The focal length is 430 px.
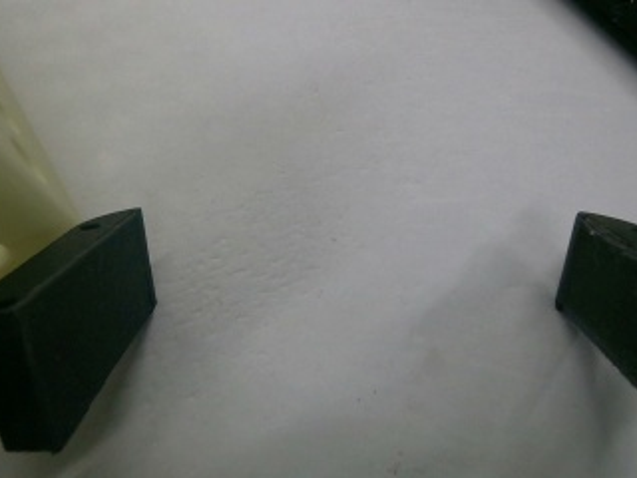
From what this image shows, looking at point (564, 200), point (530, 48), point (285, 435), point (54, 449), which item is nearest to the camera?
point (54, 449)

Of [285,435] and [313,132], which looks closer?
[285,435]

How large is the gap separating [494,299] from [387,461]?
1.65 inches

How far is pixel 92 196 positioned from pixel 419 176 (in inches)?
3.25

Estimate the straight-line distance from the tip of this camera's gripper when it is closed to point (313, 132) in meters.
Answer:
0.027

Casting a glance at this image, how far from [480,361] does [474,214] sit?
36 millimetres

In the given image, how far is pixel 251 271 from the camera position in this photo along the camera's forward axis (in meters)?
0.100

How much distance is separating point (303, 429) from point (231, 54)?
0.343 feet

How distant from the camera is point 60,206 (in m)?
0.081

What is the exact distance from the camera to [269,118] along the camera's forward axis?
0.119 m

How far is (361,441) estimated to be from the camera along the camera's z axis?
85mm

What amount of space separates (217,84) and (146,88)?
0.020 metres

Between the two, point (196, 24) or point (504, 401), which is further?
point (196, 24)

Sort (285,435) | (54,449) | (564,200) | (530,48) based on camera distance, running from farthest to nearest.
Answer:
(530,48) → (564,200) → (285,435) → (54,449)

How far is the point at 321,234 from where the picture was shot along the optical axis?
10.4 cm

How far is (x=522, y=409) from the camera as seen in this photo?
87 millimetres

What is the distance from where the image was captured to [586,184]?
0.110m

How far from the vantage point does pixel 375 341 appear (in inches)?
3.67

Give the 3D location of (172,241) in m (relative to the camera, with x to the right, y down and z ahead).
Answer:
(-0.035, 0.001, 0.104)

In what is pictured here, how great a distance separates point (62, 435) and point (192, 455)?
29 mm

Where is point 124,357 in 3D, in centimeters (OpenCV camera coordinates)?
(-4.1, 2.5, 9.2)

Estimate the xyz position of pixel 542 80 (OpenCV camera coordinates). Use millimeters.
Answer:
(66, -47, 126)

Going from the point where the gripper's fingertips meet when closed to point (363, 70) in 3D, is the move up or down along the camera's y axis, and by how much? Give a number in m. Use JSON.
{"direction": "up", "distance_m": 0.045}

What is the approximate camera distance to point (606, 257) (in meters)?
0.072

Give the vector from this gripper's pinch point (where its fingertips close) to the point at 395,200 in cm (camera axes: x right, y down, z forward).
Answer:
(1.2, -0.5, 0.0)

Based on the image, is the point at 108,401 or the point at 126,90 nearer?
the point at 108,401

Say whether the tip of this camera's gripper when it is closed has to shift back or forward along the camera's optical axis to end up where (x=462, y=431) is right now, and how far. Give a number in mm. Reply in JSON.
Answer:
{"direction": "back", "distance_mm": 22}
